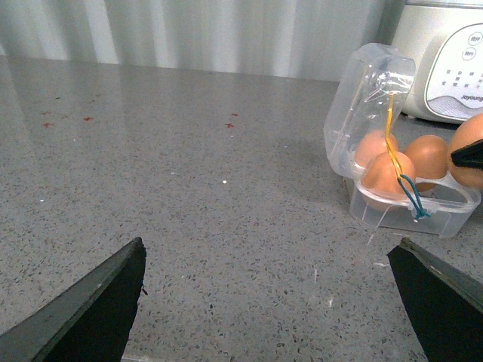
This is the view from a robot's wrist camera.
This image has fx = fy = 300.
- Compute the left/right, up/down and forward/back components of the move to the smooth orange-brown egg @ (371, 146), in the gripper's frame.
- 10.8 cm to the right, 3.5 cm down and 17.3 cm forward
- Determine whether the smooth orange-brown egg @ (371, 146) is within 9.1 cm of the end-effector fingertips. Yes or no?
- no
